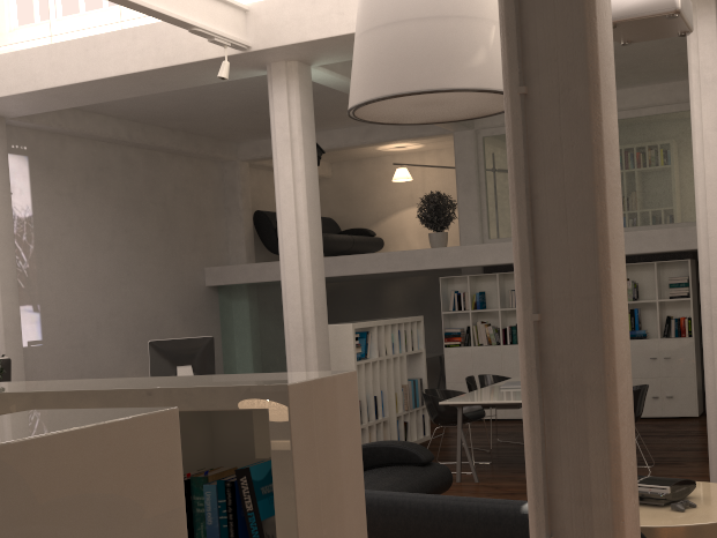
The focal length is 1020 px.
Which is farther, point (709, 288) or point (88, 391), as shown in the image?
point (709, 288)

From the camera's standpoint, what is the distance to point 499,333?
17.2m

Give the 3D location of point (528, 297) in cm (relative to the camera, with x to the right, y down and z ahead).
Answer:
(72, 12, 432)

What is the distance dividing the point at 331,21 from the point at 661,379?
829cm

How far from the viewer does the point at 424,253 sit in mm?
17212

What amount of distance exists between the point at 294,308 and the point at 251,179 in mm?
9290

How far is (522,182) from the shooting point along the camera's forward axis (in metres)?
4.33

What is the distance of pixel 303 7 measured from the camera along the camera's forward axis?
11152 mm

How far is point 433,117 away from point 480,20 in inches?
42.2

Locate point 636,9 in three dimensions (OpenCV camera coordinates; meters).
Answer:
(1.92, -1.78, 7.12)

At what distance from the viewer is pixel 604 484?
4.17m

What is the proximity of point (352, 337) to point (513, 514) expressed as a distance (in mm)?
7753

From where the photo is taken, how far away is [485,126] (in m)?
17.7

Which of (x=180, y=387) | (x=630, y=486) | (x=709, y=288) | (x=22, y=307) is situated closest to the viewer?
(x=180, y=387)

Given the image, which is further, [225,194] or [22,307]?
[225,194]

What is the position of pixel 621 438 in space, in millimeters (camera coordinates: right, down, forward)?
(1100, 706, 4212)

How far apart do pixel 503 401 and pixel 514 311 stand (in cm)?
605

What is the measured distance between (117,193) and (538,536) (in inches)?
542

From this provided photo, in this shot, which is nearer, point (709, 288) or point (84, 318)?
point (709, 288)

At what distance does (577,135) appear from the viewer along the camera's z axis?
4229 millimetres

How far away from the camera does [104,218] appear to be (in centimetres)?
1666

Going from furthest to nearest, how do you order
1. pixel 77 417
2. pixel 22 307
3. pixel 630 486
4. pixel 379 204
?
pixel 379 204, pixel 22 307, pixel 630 486, pixel 77 417

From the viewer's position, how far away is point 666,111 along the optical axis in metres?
16.5
